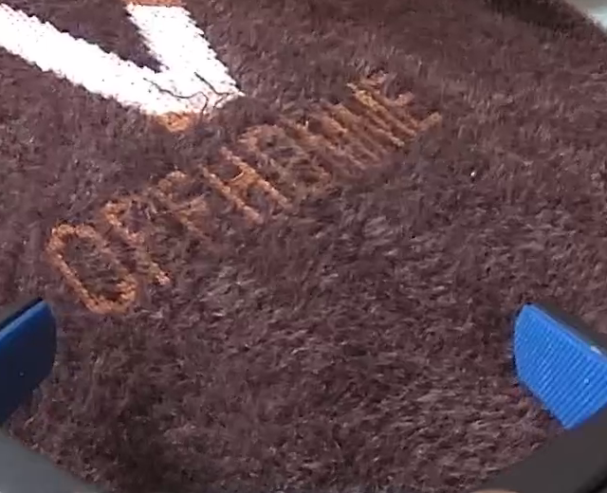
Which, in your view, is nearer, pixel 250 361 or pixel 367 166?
pixel 250 361

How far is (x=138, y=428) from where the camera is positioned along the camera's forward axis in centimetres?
16.1

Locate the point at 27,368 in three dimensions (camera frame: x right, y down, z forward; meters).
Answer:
(-0.052, 0.025, 0.127)

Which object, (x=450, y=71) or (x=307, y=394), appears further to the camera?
(x=450, y=71)

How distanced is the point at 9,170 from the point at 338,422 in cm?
12.4

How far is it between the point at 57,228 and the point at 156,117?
6.0 cm

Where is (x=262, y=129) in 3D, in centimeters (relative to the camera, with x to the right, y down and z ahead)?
(-1.4, -4.0, 23.9)

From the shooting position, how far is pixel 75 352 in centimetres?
17.0

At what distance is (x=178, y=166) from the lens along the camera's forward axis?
0.221m

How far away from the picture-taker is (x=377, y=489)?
16.1 cm

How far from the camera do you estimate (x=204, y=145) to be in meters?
0.230

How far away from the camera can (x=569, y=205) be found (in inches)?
9.63

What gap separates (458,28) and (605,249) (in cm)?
13.7

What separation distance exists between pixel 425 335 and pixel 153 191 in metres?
0.091

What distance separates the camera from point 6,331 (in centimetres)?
12.0

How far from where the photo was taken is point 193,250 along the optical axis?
0.199 m

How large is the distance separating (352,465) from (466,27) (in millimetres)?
227

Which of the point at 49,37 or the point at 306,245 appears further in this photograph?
the point at 49,37

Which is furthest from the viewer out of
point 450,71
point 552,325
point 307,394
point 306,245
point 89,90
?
point 450,71

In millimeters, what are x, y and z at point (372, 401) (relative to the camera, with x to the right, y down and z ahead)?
(17, 40, 177)

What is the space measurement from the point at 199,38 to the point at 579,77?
0.176 metres

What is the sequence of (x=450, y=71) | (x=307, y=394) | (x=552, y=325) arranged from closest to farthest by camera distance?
(x=552, y=325)
(x=307, y=394)
(x=450, y=71)

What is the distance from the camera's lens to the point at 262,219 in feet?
0.695
